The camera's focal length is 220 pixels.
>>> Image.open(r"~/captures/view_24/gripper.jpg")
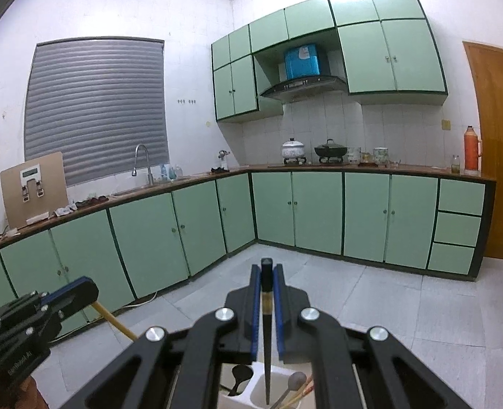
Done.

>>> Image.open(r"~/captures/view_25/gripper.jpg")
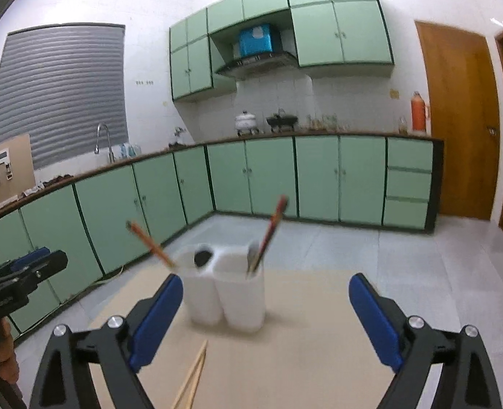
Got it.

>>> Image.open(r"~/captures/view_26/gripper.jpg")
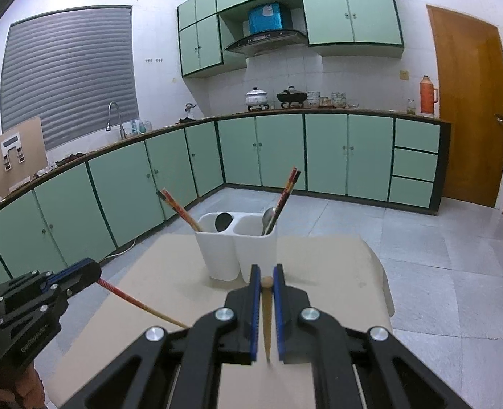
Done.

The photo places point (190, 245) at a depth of 0.6 m.
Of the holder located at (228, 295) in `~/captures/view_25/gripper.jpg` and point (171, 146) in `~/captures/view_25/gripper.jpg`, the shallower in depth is the holder located at (228, 295) in `~/captures/view_25/gripper.jpg`.
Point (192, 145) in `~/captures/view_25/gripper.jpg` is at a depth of 2.1 m.
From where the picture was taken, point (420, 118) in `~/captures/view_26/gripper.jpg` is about 1.2 m away.
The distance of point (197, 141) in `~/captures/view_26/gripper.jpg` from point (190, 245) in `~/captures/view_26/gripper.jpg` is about 1.7 m.
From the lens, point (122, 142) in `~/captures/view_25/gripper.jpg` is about 1.9 m away.
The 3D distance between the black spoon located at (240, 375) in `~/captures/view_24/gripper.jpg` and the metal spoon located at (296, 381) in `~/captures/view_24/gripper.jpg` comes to 0.1 m.
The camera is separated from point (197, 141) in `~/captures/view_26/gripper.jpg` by 2.1 m.
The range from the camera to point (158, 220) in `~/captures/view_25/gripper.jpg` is 1.7 m.
